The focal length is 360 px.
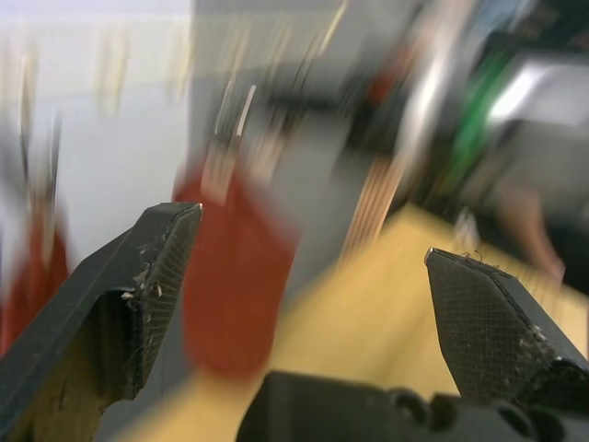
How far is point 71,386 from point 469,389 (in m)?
0.081

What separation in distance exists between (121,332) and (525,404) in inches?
2.92

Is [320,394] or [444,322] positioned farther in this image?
[444,322]

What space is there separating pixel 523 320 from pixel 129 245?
0.078 metres

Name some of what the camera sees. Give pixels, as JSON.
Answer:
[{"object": "blurred red sock", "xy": [230, 276]}]

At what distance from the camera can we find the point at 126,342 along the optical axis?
0.065m

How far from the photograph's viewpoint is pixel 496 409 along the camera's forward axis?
0.188ft

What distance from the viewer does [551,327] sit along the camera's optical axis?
6.9cm

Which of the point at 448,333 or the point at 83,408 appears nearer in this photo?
the point at 83,408

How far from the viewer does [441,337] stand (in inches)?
3.87

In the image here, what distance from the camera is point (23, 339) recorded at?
0.202ft

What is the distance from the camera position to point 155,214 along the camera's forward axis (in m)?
0.083

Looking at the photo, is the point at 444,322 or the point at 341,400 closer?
the point at 341,400

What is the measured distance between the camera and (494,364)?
73 mm

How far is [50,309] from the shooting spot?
62 millimetres

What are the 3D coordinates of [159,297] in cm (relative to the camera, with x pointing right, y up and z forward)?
(-2.6, -1.5, 6.9)

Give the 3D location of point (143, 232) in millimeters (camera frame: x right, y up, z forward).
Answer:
(-32, -3, 75)
